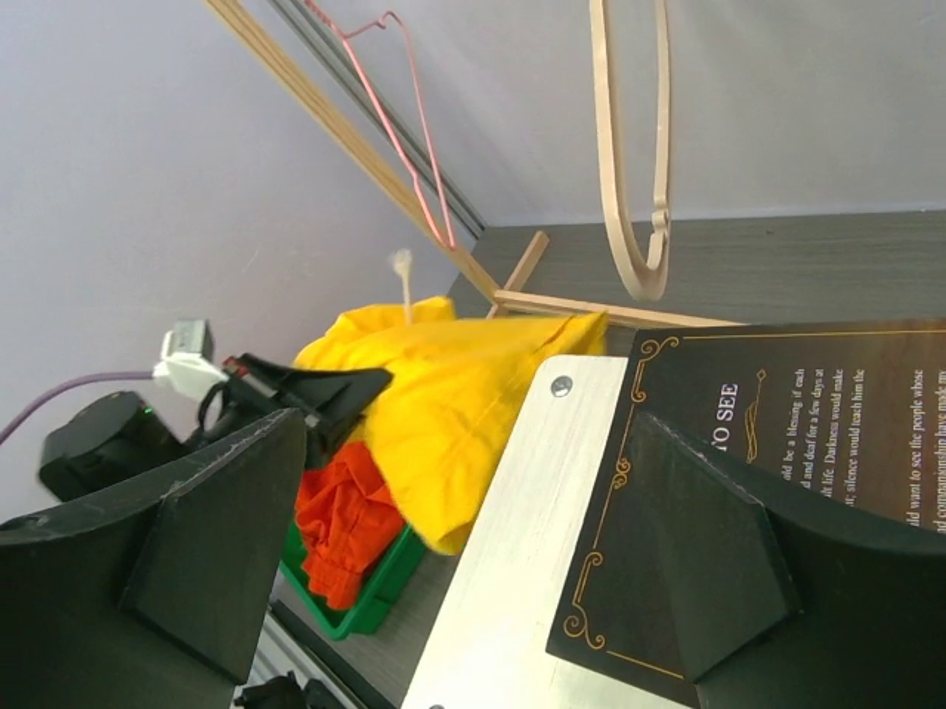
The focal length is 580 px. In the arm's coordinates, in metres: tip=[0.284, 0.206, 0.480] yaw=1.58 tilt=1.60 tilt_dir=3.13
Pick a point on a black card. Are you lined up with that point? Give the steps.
Black card: pixel (835, 406)
Going straight down, the gripper lands at: (624, 560)
Error right in the image ~ 0.085 m
Error up in the image ~ 0.036 m
Image right, in the arm's axes = (cos(yaw), sin(yaw)) = (cos(1.58), sin(1.58)) = (-0.009, 1.000)
Image up, in the arm's axes = (-sin(yaw), cos(yaw)) = (-1.000, -0.009)
Move = error right * image right + error up * image up = 0.085 * (-0.009, 1.000) + 0.036 * (-1.000, -0.009) = (-0.037, 0.085) m
Goal = tip + move = (0.284, 0.206) + (-0.037, 0.085) = (0.247, 0.291) m
Distance to move = sqrt((-0.037)**2 + 0.085**2) = 0.093 m
Lined up (within 0.02 m)? 0.093 >= 0.02, so no
